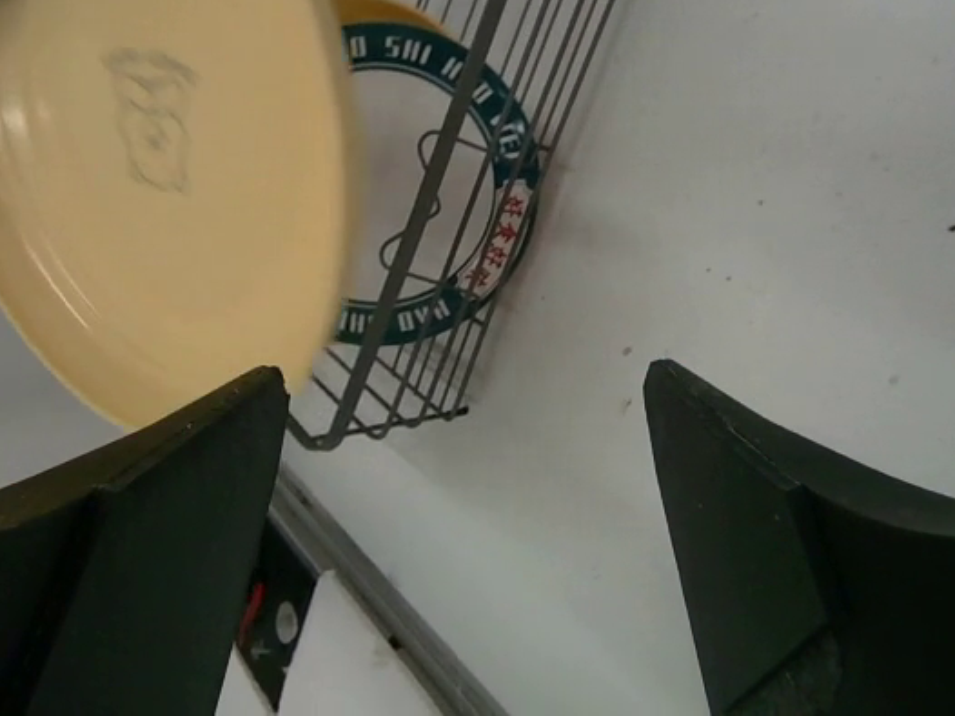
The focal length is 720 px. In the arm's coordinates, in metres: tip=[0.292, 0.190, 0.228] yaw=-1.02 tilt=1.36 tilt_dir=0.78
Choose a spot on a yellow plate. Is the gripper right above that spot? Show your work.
Yellow plate: at (142, 115)
Going straight down, the gripper lands at: (857, 464)
Gap right in the picture ≈ -0.107 m
Gap up in the picture ≈ 0.100 m
Picture right, in the arm's axes = (cos(yaw), sin(yaw)) = (cos(-1.02), sin(-1.02)) = (0.523, -0.852)
Picture up, in the arm's axes = (-sin(yaw), cos(yaw)) = (0.852, 0.523)
Move = gap right × picture right + gap up × picture up = -0.107 × (0.523, -0.852) + 0.100 × (0.852, 0.523) = (0.029, 0.143) m
New position = tip + move = (0.292, 0.190) + (0.029, 0.143) = (0.321, 0.333) m
Length of the move = √(0.029² + 0.143²) = 0.146 m
Lined up (within 0.02 m)? 0.146 ≥ 0.02, so no
